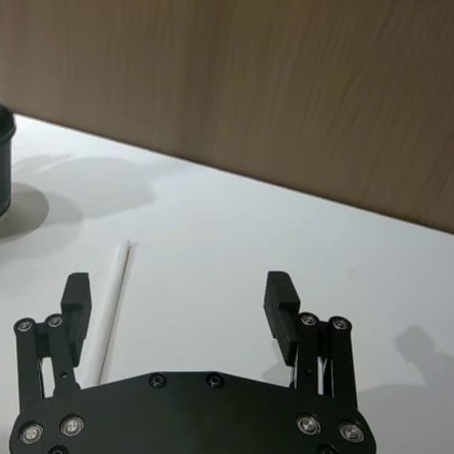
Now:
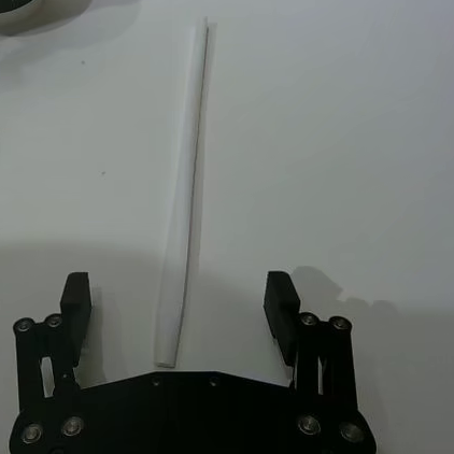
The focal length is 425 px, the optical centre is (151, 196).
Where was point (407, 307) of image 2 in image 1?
out of view
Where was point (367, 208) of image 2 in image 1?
hidden
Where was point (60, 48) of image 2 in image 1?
[16, 257]
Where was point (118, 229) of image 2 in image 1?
hidden
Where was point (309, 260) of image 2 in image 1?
out of view
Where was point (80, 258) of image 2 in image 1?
out of view
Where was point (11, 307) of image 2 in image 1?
out of view
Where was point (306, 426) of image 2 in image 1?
on the gripper
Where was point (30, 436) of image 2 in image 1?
on the gripper
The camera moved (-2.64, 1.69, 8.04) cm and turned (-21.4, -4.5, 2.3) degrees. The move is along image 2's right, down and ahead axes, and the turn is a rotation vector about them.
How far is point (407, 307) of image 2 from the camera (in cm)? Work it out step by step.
In image 1: out of view, so can't triangulate
Depth ≈ 18.4 cm
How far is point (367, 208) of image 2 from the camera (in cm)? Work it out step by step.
In image 1: hidden, so can't triangulate
Depth ≈ 21.0 cm
